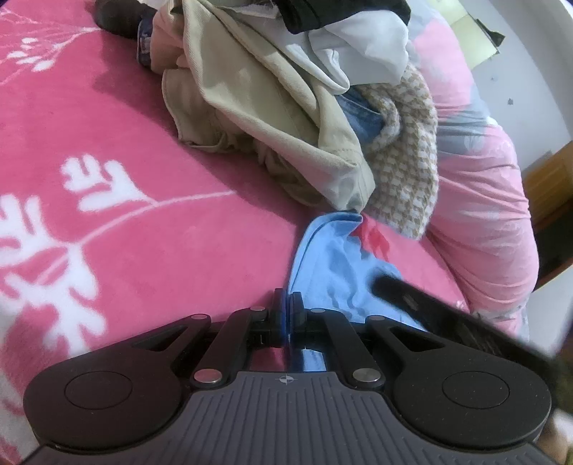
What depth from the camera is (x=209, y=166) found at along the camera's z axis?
0.18 meters

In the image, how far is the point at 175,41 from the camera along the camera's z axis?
12.3cm

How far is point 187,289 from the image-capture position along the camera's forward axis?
118 mm

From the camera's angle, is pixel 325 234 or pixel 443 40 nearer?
pixel 325 234

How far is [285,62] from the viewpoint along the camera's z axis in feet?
0.47

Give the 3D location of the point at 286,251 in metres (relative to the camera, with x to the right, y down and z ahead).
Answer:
(-0.001, 0.011, 0.192)

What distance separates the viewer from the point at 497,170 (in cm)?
39.8

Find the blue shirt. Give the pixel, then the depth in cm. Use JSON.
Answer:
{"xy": [332, 264], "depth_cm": 21.5}

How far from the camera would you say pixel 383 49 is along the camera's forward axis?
0.507 feet

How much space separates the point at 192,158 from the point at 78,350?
13.8 cm

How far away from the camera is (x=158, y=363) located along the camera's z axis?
2.53 inches

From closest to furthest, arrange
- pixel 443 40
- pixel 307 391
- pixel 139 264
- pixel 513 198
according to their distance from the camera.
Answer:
pixel 307 391 < pixel 139 264 < pixel 443 40 < pixel 513 198

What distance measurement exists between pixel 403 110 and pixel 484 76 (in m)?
2.42

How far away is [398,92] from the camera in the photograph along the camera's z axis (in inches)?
7.98

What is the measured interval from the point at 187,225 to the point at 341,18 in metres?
0.16

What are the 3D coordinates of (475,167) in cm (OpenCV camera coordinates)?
(34.8, -12.8, 39.9)

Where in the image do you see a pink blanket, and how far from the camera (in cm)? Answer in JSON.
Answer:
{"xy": [143, 222], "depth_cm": 11.6}

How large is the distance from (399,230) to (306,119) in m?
0.14
